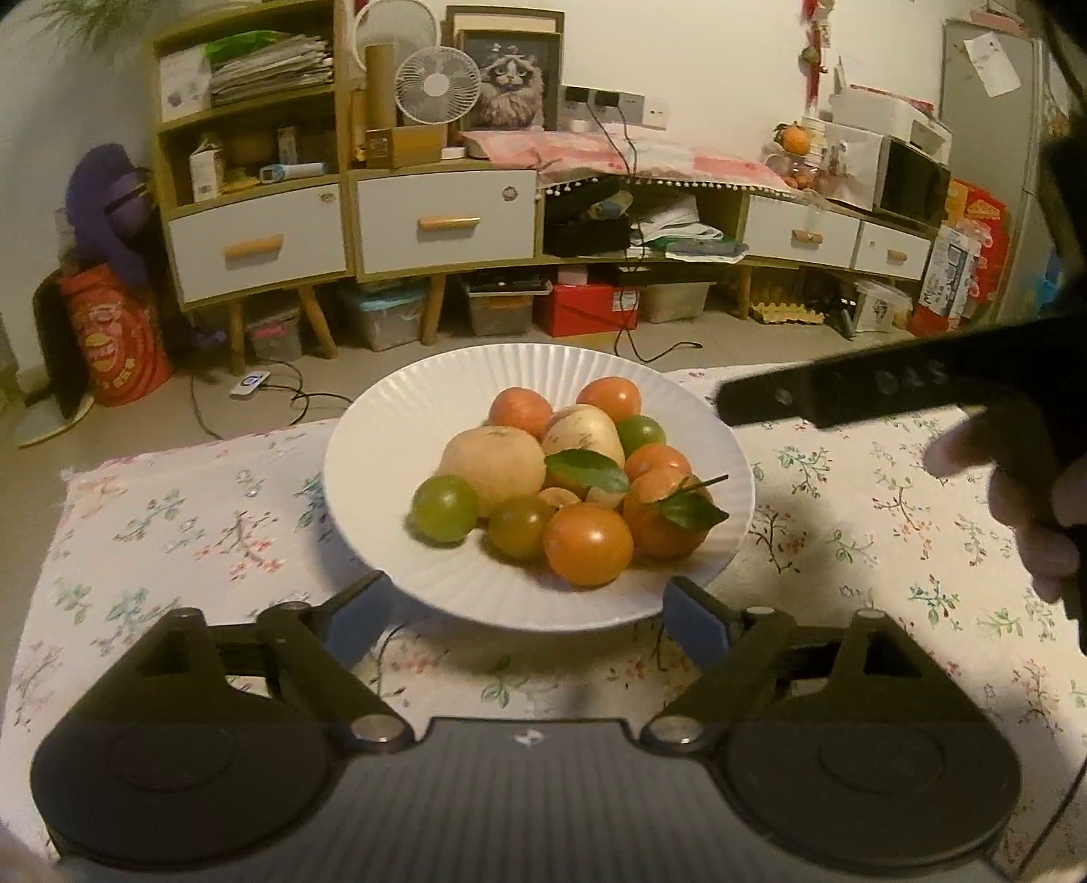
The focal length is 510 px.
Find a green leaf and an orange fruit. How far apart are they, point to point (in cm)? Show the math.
Green leaf: pixel (583, 467), depth ≈ 19.6 cm
Orange fruit: pixel (586, 538), depth ≈ 19.0 cm
Gap across the image ≈ 2.7 cm
Depth gap = 19.6 − 19.0 = 0.6 cm
Total distance = √(gap across the image² + depth gap²) = √(2.7² + 0.6²) = 2.8 cm
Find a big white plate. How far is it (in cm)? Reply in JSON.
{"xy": [386, 445], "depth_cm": 26.1}
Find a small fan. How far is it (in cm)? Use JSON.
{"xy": [439, 84], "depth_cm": 83.4}
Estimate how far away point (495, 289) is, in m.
1.066
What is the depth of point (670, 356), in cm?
111.3
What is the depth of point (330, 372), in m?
1.017
